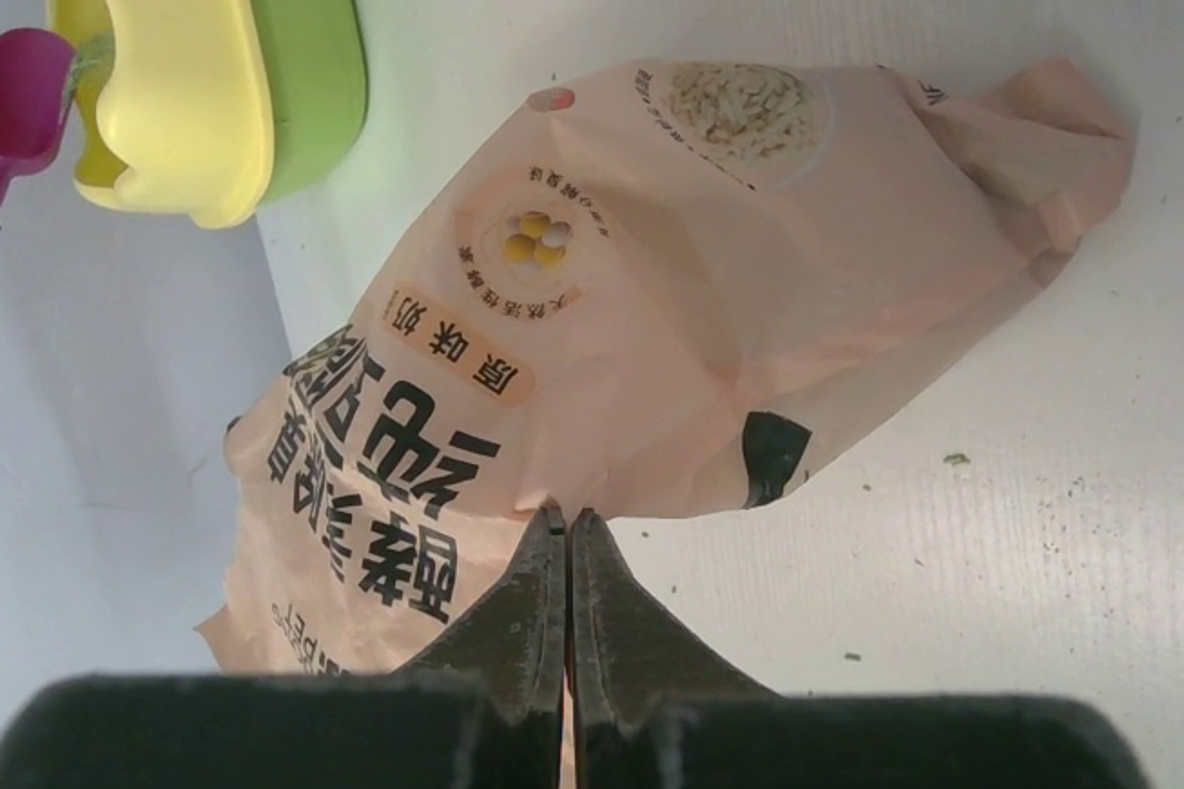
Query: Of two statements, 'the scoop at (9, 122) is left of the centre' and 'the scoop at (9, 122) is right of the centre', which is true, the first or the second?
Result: the first
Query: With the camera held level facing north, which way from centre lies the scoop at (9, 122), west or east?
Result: west
